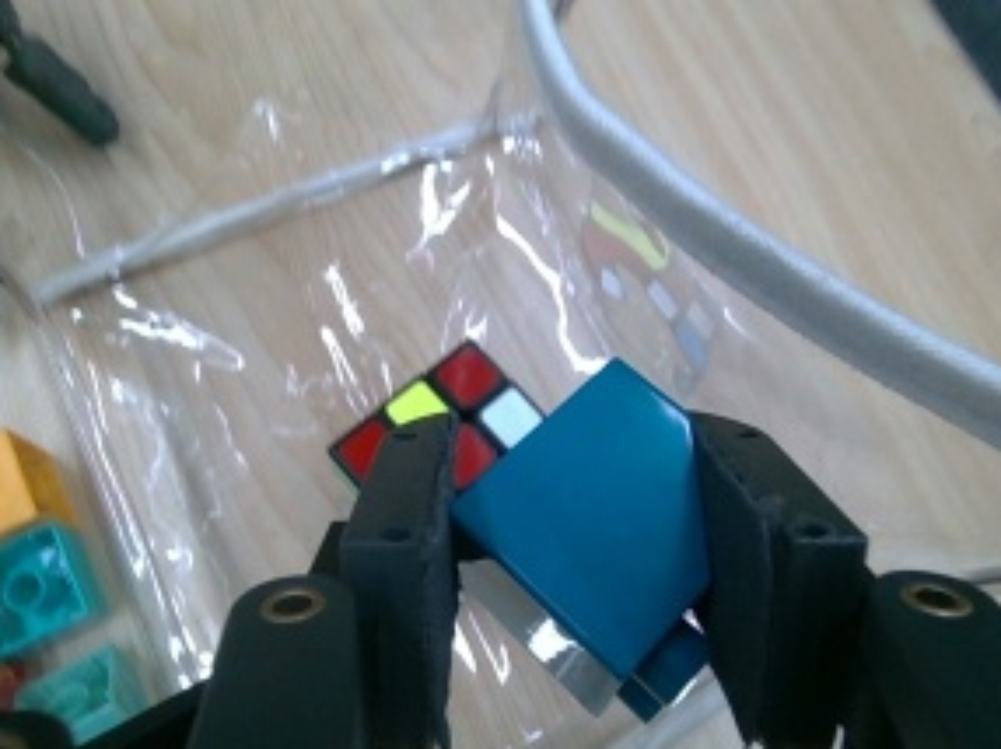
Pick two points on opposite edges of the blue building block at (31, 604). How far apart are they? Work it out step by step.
Actual span ≈ 3.4 cm
Opposite edges: (3, 540), (47, 639)
Span in the image = √((47 − 3)² + (639 − 540)²) = 108 px
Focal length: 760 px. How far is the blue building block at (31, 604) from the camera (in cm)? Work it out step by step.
Distance from the camera = focal length × actual span ÷ span in the image = 760 × 3.4 ÷ 108 = 23.9 cm
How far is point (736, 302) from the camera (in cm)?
31.3
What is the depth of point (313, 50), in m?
0.32
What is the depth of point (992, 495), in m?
0.30
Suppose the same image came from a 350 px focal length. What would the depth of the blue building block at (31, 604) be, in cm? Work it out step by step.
Distance from the camera = focal length × actual span ÷ span in the image = 350 × 3.4 ÷ 108 = 11.0 cm
